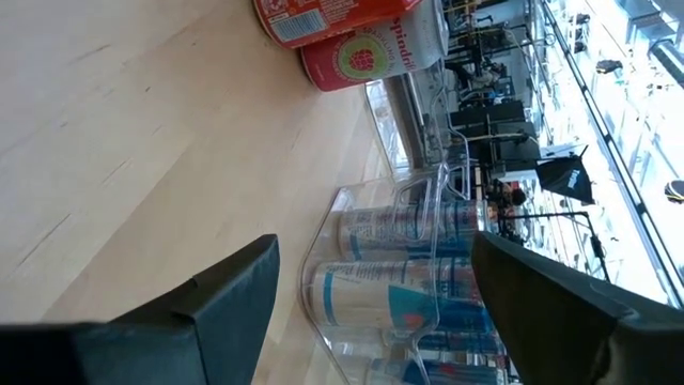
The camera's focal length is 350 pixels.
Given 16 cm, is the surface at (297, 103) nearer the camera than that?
no

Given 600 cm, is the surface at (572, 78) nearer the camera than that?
yes

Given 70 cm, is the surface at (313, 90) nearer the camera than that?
yes

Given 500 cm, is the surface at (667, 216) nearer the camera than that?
yes

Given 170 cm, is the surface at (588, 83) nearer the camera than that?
no

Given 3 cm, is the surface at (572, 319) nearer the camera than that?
no

